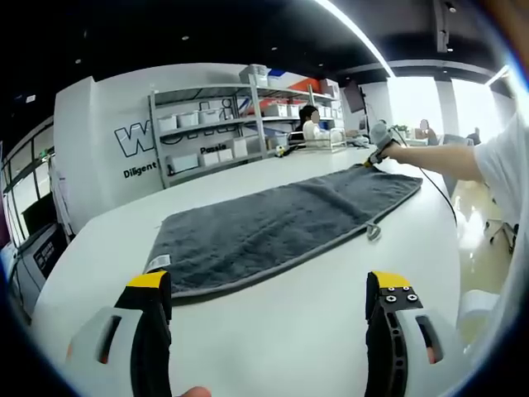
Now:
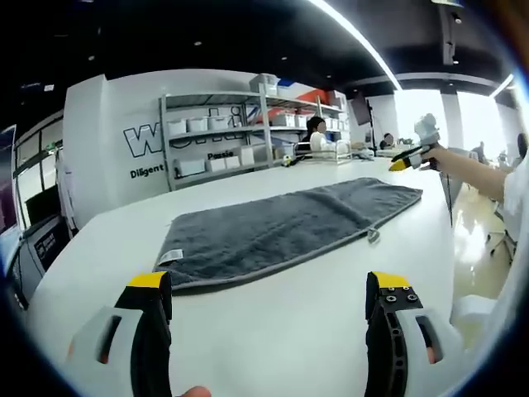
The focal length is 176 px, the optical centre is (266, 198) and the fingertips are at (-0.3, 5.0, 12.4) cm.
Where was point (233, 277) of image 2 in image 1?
[222, 285]
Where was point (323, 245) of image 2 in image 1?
[319, 244]
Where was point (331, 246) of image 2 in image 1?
[327, 245]
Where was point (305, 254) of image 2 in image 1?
[299, 256]
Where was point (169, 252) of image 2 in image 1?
[156, 258]
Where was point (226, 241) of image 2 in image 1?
[214, 243]
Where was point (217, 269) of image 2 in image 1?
[205, 276]
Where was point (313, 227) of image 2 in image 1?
[307, 223]
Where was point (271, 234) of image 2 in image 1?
[262, 234]
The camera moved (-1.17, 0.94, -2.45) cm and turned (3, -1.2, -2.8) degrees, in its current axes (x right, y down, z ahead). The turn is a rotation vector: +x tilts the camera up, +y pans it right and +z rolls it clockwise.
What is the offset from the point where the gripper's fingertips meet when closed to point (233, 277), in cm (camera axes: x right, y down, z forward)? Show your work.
Match in image 1: (222, 285)
Lens distortion: too large to triangulate
Depth by eye ≈ 20.7 cm
Right of the camera ≈ -4.3 cm
Down from the camera ≈ 10.2 cm
Offset = (right, down, depth) - fingertips = (-4.3, 10.2, 20.7) - (-0.3, 5.0, 12.4) = (-4.0, 5.2, 8.3) cm
Between the fingers? no
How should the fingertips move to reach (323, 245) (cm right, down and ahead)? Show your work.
Match in image 1: (319, 244)
Lens distortion: small
With the camera's turn undone = (319, 244) rotated by (-3, 1.2, 2.8) degrees = (321, 257)
Disparity in y = 257 - 245 = 12 px
Pixels from centre = 257 - 198 = 59 px
Depth = (focal length * move down - pixels from centre * move ahead) / disparity = (176 * 0.94 - 59 * (-2.45)) / 12 = (165.44 - (-144.55)) / 12 = 309.99 / 12 = 25.8 cm
Right of the camera ≈ 8.9 cm
Down from the camera ≈ 7.3 cm
Offset = (right, down, depth) - fingertips = (8.9, 7.3, 25.8) - (-0.3, 5.0, 12.4) = (9.2, 2.3, 13.4) cm
Between the fingers? no
